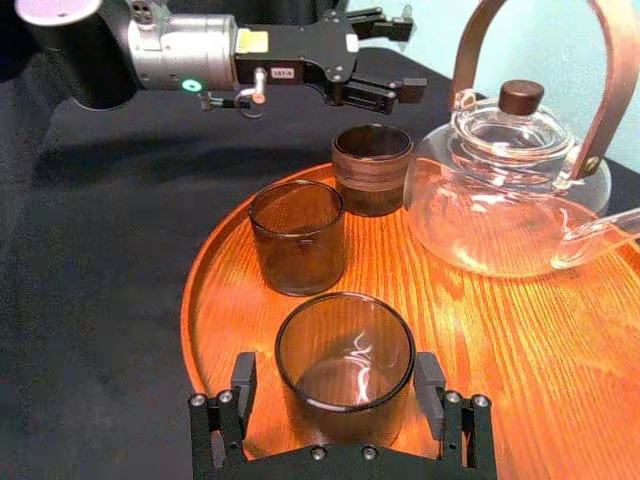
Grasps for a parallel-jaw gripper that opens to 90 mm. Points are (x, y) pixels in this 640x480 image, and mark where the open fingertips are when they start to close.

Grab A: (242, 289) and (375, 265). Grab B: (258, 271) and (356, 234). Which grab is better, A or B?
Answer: B

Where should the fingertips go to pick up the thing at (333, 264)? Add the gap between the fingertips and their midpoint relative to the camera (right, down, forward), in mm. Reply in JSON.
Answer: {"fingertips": [[241, 245], [358, 231]], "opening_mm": 87, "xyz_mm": [-16, -6, 294]}

